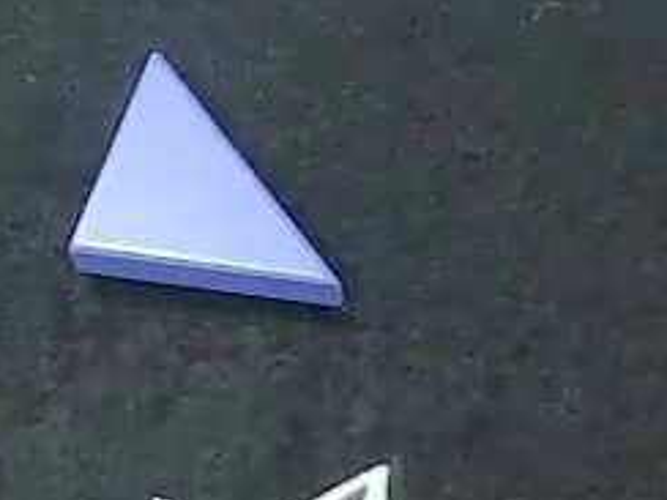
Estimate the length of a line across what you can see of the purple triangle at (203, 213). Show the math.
Physical span ~ 2.8 cm
Opposite edges: (122, 278), (255, 173)
Apparent span = sqrt((255 - 122)**2 + (278 - 173)**2) = 169 px
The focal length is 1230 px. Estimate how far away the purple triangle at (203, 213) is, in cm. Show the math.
Distance = focal length * physical span / apparent span = 1230 * 2.8 / 169 = 20.4 cm
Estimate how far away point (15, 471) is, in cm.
19.1
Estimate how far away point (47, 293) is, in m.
0.209
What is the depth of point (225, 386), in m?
0.198
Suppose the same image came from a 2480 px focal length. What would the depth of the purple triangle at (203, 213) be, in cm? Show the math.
Distance = focal length * physical span / apparent span = 2480 * 2.8 / 169 = 41.1 cm
